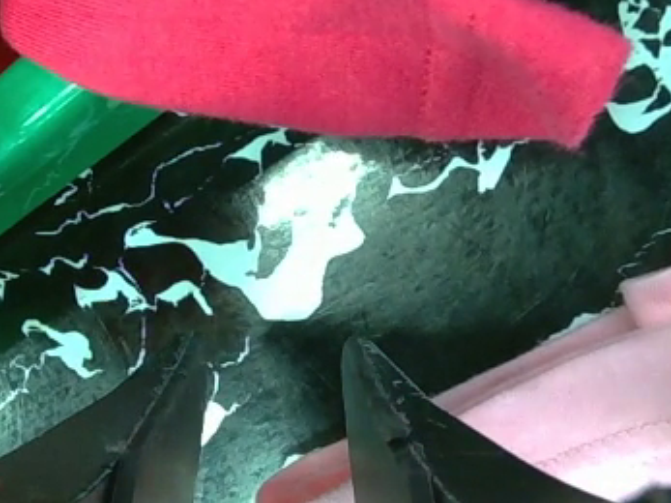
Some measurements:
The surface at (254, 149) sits 17 cm from the camera.
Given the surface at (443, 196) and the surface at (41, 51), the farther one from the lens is the surface at (443, 196).
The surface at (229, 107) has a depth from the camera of 11 cm.
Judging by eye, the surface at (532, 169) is 15 cm from the camera.
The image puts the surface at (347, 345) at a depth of 15 cm.
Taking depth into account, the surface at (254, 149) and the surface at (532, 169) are 6 cm apart.
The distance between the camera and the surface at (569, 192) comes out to 15 cm.
